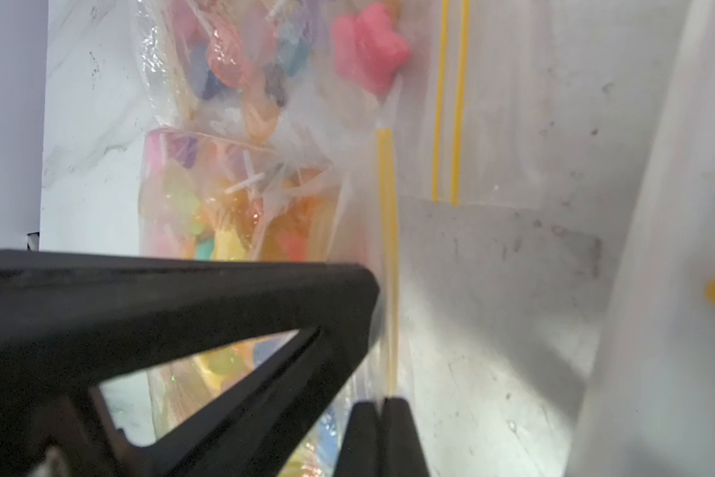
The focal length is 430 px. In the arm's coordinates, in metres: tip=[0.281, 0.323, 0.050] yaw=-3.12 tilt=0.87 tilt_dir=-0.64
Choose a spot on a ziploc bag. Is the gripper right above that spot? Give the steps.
Ziploc bag: pixel (231, 204)
Spot straight below the gripper: (457, 377)
Offset right in the image: about -0.097 m
Offset up in the image: about 0.042 m
Image right, in the arm's axes = (cos(yaw), sin(yaw)) = (cos(-3.12), sin(-3.12)) = (-1.000, -0.022)
Image up, in the arm's axes = (-sin(yaw), cos(yaw)) = (0.022, -1.000)
Move = offset right * image right + offset up * image up = -0.097 * (-1.000, -0.022) + 0.042 * (0.022, -1.000) = (0.098, -0.040) m
Goal = tip + move = (0.281, 0.323) + (0.098, -0.040) = (0.379, 0.283) m
Distance to move = sqrt(0.098^2 + (-0.040)^2) = 0.106 m
Lined up (within 0.02 m)? 0.106 >= 0.02, so no
